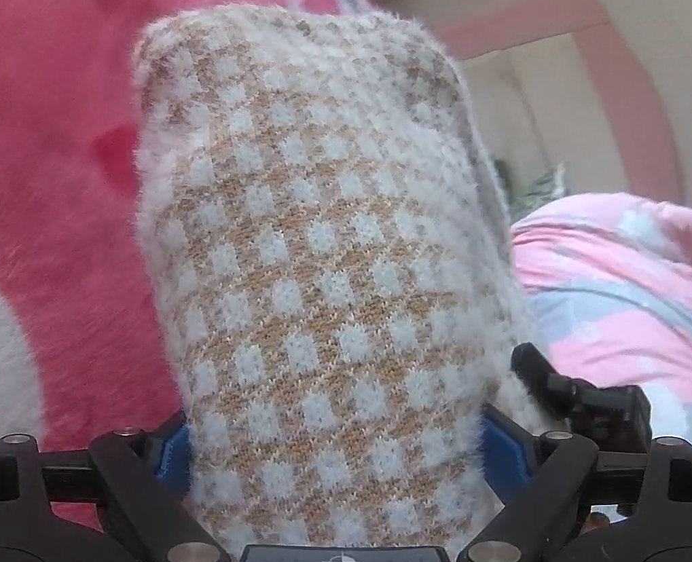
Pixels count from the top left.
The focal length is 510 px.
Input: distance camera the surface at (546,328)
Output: 706 mm.
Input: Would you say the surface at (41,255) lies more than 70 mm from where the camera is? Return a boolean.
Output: True
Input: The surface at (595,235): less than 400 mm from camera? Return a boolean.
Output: False
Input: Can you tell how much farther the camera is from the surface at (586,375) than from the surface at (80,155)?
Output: 402 mm.
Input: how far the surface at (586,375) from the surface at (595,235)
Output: 275 mm.
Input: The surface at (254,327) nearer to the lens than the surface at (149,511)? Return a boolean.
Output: False
